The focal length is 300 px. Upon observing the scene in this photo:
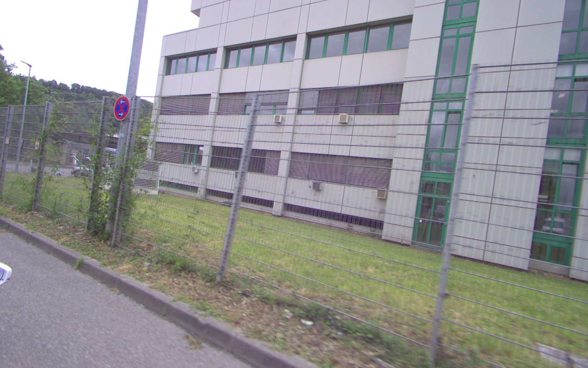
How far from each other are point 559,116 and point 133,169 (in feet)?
17.3

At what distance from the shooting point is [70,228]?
19.1 ft

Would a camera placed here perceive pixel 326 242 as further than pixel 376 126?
Yes

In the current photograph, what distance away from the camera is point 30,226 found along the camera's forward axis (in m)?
5.84

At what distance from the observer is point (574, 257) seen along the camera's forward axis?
12.2 m

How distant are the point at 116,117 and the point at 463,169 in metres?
5.40

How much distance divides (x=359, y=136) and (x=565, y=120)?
1557 cm

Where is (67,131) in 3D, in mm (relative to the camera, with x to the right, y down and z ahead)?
(-4746, -1214, 6297)

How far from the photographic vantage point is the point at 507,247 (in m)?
12.9

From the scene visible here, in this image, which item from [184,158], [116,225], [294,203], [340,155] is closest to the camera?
[116,225]

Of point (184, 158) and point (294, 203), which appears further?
point (184, 158)

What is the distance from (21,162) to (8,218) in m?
1.77

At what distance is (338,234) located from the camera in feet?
47.2

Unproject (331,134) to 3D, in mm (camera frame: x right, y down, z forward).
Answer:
(2206, -3389, 18357)

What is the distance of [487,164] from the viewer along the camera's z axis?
13.4 meters

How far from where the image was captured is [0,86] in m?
44.3

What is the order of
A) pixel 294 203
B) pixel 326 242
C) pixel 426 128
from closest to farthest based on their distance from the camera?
pixel 426 128 → pixel 326 242 → pixel 294 203

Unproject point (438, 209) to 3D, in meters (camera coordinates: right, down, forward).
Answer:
(8.31, 0.97, 17.58)

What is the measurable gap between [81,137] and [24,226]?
1985 millimetres

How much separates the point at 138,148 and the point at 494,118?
15.9ft

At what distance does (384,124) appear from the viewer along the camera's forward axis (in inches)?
112

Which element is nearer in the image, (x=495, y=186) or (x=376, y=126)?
(x=376, y=126)

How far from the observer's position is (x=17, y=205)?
7.56 metres
